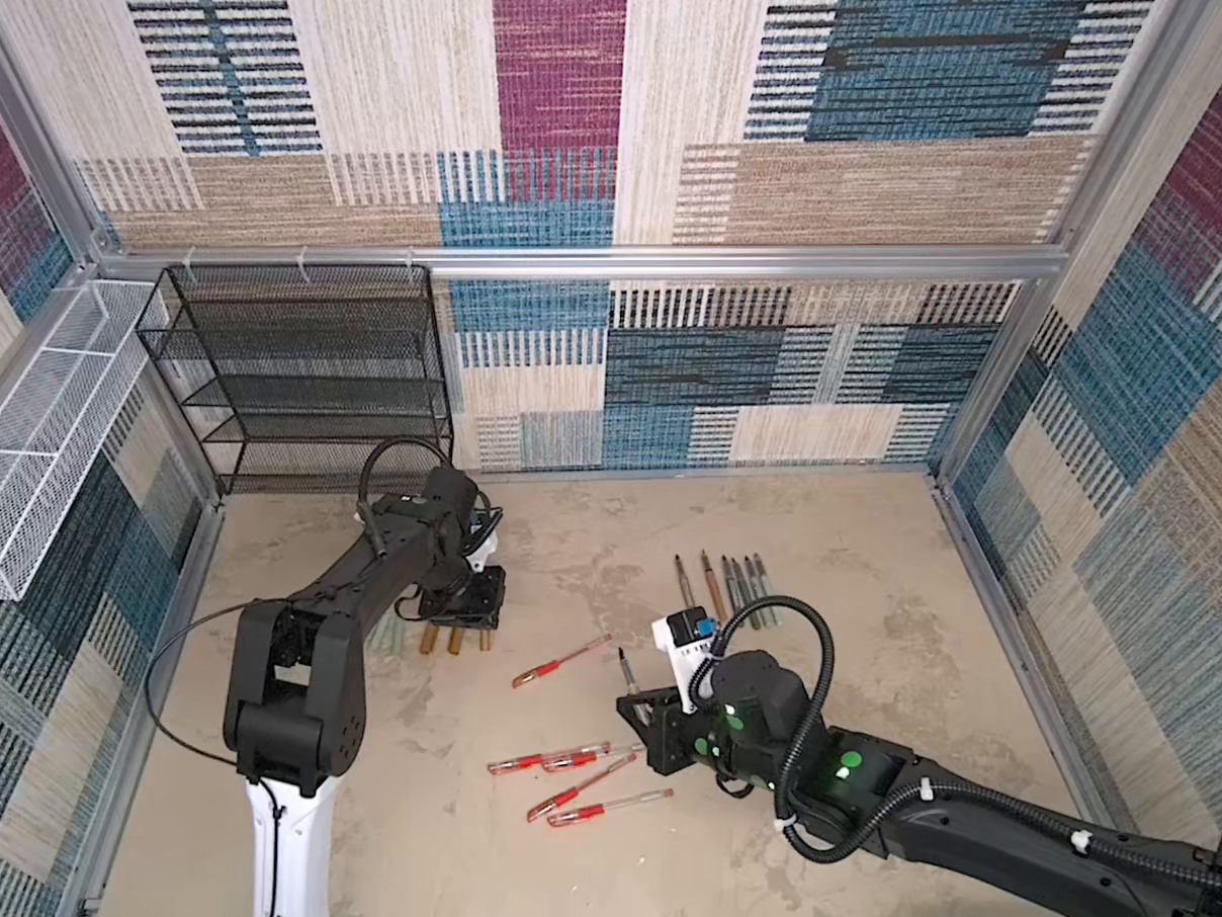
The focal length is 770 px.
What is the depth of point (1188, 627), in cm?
80.1
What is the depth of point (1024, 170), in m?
0.90
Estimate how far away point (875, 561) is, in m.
1.11
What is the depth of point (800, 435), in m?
1.22
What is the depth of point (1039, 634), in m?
1.05
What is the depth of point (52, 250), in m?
0.90
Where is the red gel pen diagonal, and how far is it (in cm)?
(565, 796), 89.7 cm
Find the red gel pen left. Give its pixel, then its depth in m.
(544, 763), 0.921 m
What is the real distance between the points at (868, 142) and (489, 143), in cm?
42.9
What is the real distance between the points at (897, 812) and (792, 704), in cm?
10.1
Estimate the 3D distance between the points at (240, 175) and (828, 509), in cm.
92.1
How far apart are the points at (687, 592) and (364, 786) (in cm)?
49.5
